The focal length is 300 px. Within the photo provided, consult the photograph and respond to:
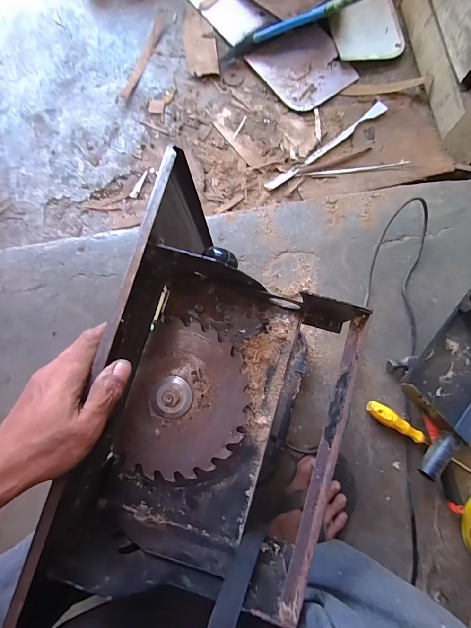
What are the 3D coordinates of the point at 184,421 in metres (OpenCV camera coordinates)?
(-0.062, 0.131, 0.368)

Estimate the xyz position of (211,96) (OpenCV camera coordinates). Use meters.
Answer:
(-0.066, -0.593, 0.824)

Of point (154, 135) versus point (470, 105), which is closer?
point (470, 105)

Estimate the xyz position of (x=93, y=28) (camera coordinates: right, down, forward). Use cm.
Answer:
(-41.8, -84.4, 89.2)

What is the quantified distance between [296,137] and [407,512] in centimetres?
85.1

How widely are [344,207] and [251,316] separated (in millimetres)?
373

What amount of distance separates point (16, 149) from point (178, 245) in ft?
2.451

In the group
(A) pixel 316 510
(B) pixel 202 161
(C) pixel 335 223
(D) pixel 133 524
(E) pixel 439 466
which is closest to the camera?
(A) pixel 316 510

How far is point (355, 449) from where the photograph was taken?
0.557 m

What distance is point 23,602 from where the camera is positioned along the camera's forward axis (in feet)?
0.802

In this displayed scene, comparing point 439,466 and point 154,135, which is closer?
point 439,466

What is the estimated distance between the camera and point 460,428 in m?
0.516

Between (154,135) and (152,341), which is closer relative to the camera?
(152,341)

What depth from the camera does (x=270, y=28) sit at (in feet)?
2.591

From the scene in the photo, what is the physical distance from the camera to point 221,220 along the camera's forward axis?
24.98 inches

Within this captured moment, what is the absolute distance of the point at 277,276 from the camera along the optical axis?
0.608 meters

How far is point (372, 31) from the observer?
2.647 ft

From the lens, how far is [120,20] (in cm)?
88.8

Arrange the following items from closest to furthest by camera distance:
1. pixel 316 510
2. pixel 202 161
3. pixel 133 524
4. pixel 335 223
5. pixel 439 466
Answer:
1. pixel 316 510
2. pixel 133 524
3. pixel 439 466
4. pixel 335 223
5. pixel 202 161

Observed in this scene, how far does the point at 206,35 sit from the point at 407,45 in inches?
21.48

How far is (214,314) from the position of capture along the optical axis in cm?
40.2

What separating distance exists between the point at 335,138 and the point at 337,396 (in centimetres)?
71.1

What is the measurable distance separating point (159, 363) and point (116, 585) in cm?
21.2
